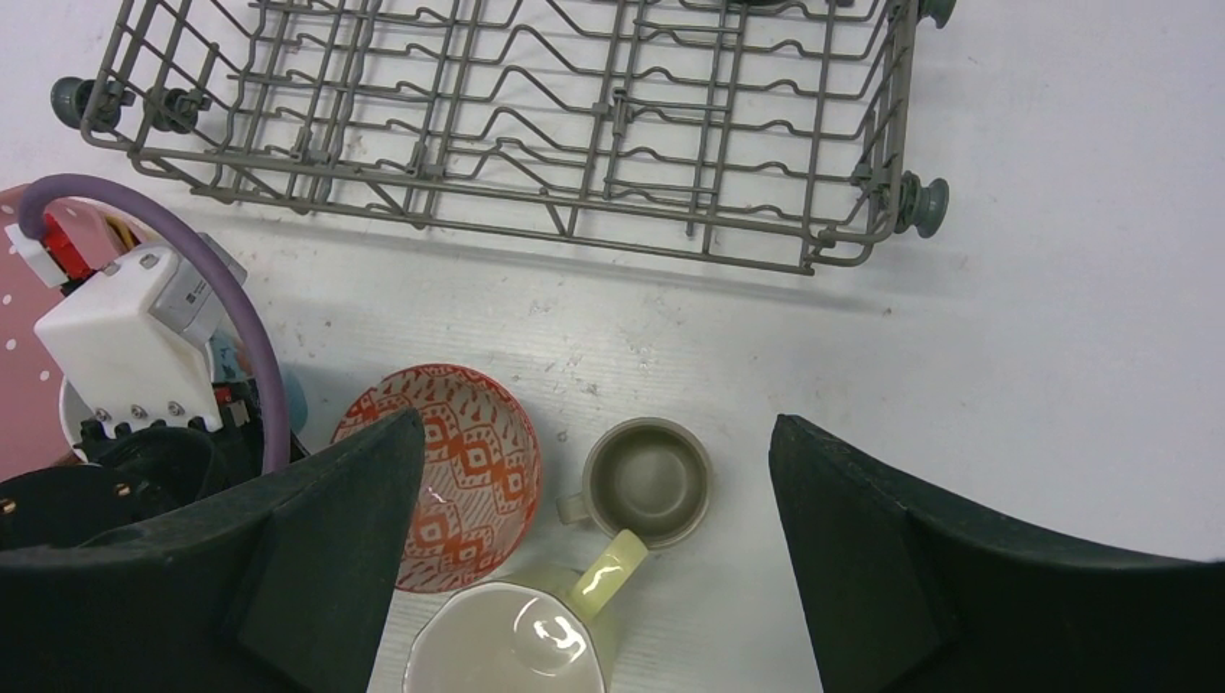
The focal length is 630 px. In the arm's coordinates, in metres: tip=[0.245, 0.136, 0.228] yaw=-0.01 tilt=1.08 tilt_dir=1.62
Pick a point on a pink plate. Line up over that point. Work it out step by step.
Pink plate: pixel (478, 498)
Spot straight below the gripper: (641, 451)
Gap right in the picture ≈ -0.091 m
Gap up in the picture ≈ -0.027 m
Picture right, in the arm's axes = (cos(yaw), sin(yaw)) = (cos(-0.01), sin(-0.01)) = (1.000, -0.010)
Picture up, in the arm's axes = (-sin(yaw), cos(yaw)) = (0.010, 1.000)
Move = gap right · picture right + gap up · picture up = -0.091 · (1.000, -0.010) + (-0.027) · (0.010, 1.000) = (-0.091, -0.026) m
Goal = tip + move = (0.245, 0.136) + (-0.091, -0.026) = (0.154, 0.110) m
Distance to move = √((-0.091)² + (-0.026)²) = 0.095 m
Lined up already (within 0.02 m)? 0.095 ≥ 0.02, so no
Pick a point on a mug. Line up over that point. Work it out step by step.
Mug: pixel (525, 634)
Spot straight below the gripper: (641, 451)
Gap right in the picture ≈ -0.046 m
Gap up in the picture ≈ -0.080 m
Picture right, in the arm's axes = (cos(yaw), sin(yaw)) = (cos(-0.01), sin(-0.01)) = (1.000, -0.010)
Picture up, in the arm's axes = (-sin(yaw), cos(yaw)) = (0.010, 1.000)
Move = gap right · picture right + gap up · picture up = -0.046 · (1.000, -0.010) + (-0.080) · (0.010, 1.000) = (-0.047, -0.080) m
Goal = tip + move = (0.245, 0.136) + (-0.047, -0.080) = (0.198, 0.056) m
Distance to move = √((-0.047)² + (-0.080)²) = 0.093 m
Lined up already (within 0.02 m)? 0.093 ≥ 0.02, so no
